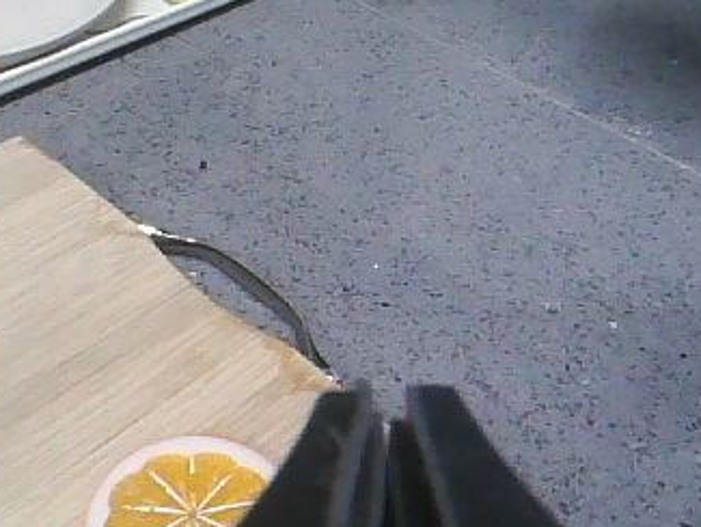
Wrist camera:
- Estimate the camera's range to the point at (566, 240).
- ~430 mm
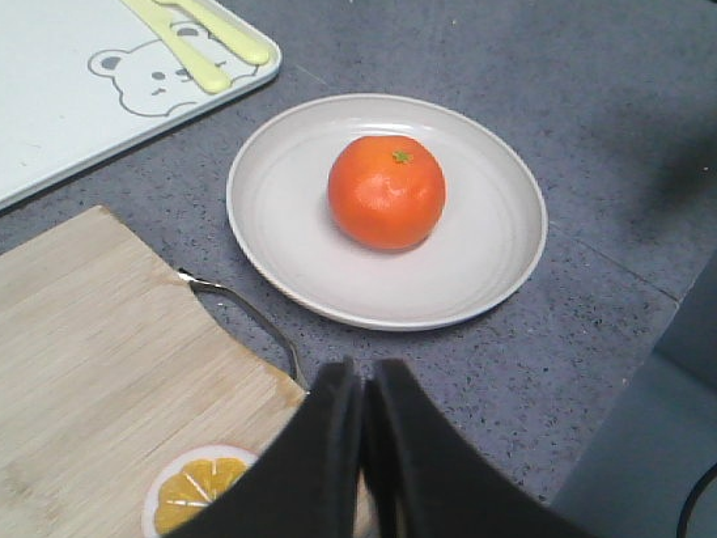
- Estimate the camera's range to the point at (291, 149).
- ~437 mm
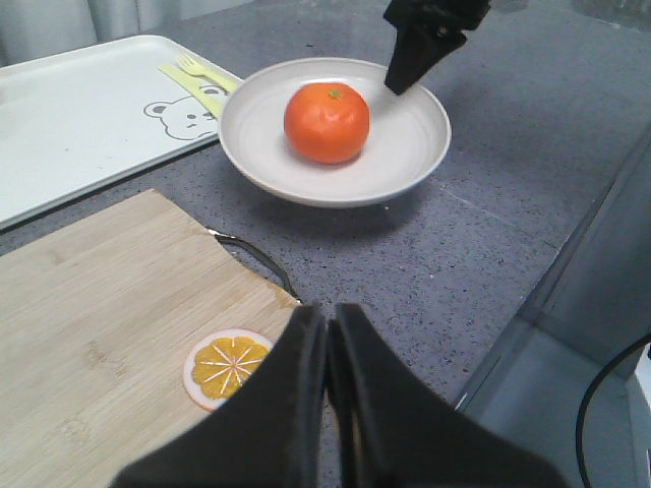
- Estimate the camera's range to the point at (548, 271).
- ~432 mm
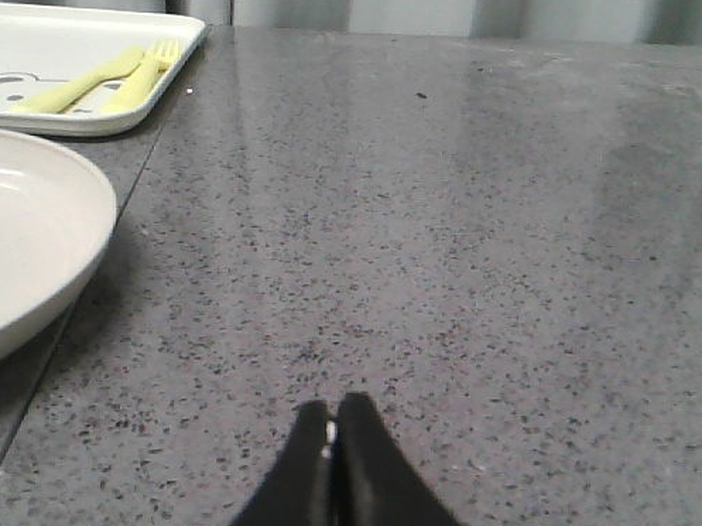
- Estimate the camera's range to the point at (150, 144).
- ~387 mm
